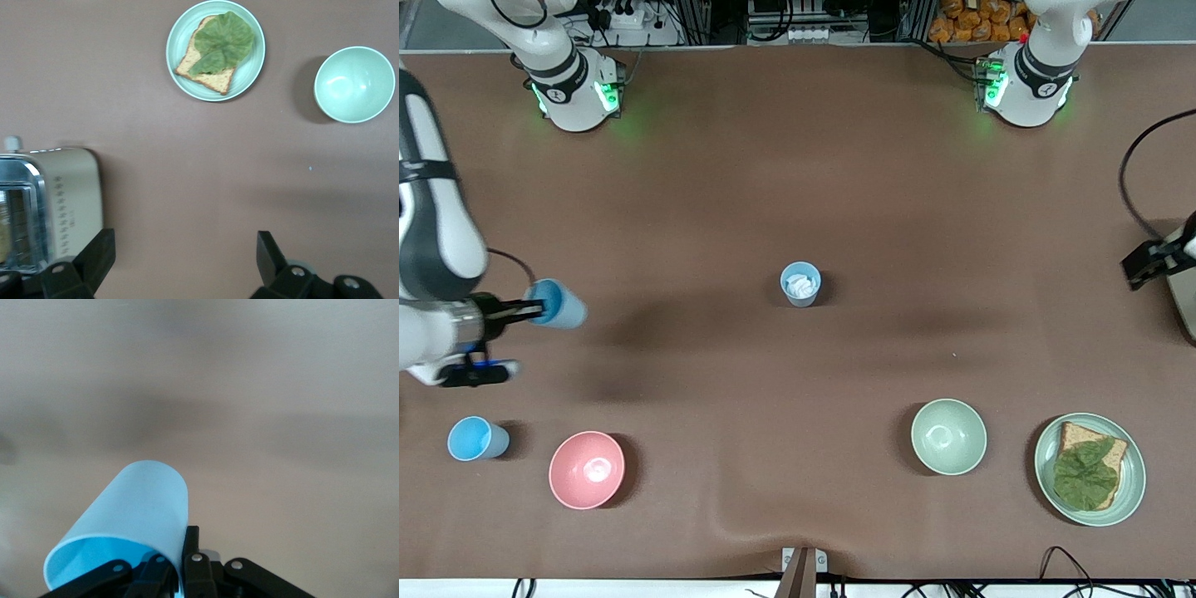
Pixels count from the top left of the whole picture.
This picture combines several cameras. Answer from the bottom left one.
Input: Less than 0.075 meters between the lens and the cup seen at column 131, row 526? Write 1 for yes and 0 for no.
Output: 0
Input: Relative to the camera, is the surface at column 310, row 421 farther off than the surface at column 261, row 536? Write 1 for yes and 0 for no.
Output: 0
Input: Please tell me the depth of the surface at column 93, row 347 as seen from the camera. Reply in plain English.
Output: Maybe 0.286 meters.
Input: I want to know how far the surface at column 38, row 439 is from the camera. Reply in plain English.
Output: Somewhere near 0.387 meters.
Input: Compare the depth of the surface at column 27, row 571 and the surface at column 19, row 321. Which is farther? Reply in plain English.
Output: The surface at column 27, row 571 is the more distant one.
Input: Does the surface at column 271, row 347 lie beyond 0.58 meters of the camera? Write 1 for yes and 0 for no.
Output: 0
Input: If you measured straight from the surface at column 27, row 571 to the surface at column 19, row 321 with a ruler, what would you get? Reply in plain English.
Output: 0.697 meters
